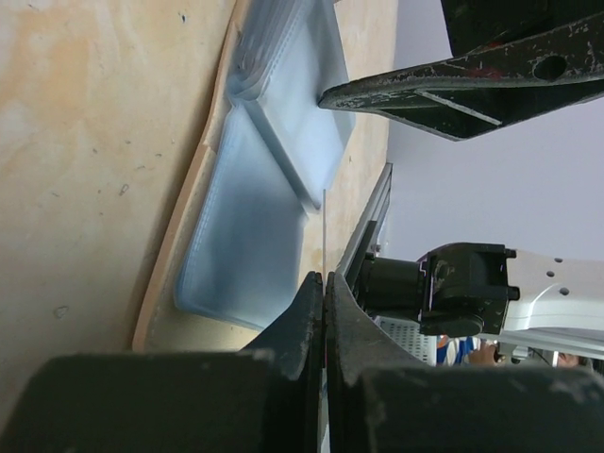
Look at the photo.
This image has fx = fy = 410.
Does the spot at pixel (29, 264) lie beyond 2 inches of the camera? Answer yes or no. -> Yes.
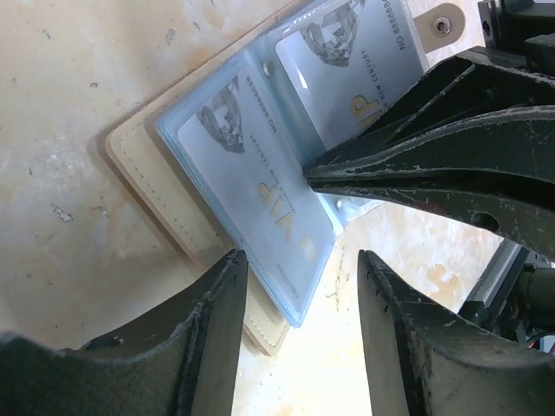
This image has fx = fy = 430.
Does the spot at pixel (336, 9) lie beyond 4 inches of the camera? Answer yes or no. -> Yes.
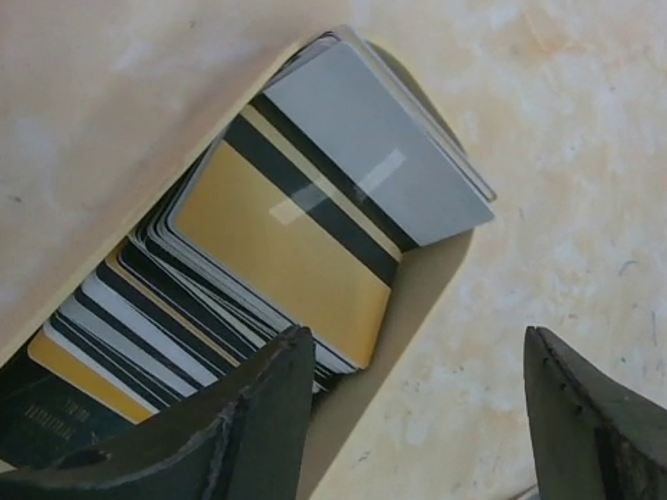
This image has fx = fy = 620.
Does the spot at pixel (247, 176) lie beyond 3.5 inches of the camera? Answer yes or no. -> Yes.
